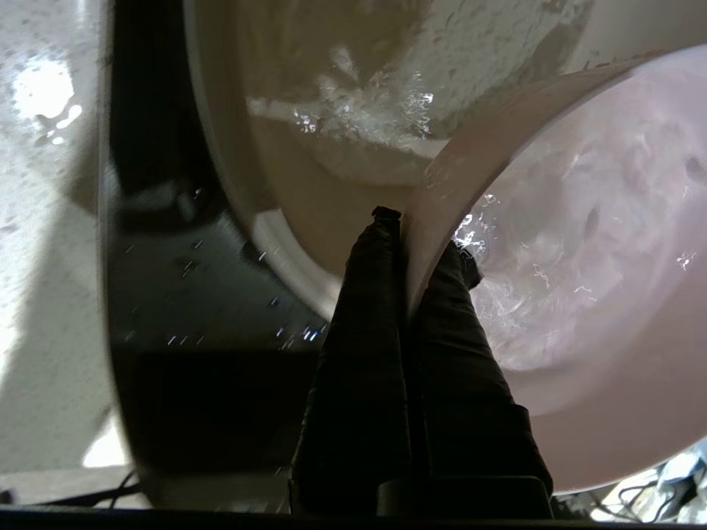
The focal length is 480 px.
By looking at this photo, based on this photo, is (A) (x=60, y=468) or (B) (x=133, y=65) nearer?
(B) (x=133, y=65)

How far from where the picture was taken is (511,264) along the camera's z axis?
0.551ft

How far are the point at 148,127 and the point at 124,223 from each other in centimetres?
5.7

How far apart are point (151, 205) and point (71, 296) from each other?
0.244 ft

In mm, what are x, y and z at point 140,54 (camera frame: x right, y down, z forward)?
(-102, -100, 232)

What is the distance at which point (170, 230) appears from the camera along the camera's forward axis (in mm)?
281

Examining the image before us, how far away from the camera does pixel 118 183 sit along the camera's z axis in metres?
0.259

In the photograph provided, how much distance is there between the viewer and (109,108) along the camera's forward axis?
0.239 meters

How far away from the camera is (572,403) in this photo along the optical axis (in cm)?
18.6

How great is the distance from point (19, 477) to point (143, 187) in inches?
9.54

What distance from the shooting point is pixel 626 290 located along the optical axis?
177 millimetres

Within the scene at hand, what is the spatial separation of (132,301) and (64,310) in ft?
0.123

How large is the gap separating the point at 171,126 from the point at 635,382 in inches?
9.61

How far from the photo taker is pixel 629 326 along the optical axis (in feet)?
0.597

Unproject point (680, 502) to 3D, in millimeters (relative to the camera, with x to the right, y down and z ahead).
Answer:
(644, 469, 945)

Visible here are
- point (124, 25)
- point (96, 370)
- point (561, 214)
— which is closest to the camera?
point (561, 214)

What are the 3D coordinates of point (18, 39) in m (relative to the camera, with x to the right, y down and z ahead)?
(-0.146, -0.098, 0.211)

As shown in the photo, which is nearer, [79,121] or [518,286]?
[518,286]

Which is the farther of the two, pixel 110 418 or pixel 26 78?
pixel 110 418

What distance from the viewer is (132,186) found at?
26.3cm

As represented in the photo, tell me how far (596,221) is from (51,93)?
0.241 metres

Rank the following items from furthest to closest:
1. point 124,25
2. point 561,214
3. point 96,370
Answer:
point 96,370, point 124,25, point 561,214

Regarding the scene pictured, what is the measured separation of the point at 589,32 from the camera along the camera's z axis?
284mm
